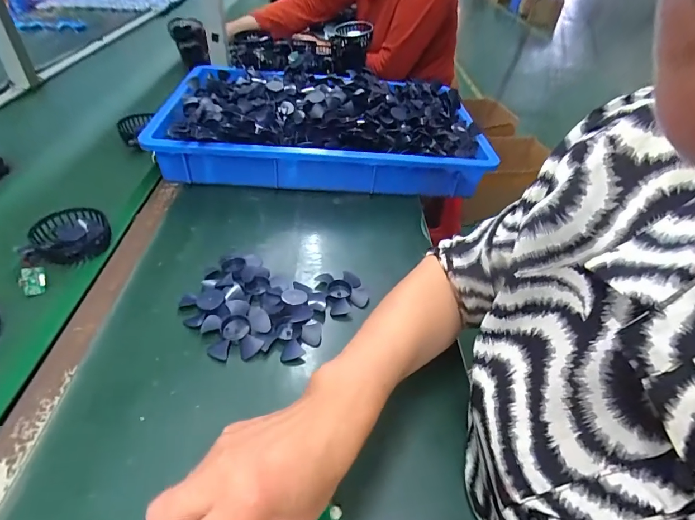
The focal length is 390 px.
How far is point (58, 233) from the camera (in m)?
0.51
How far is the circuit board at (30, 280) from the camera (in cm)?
46.4
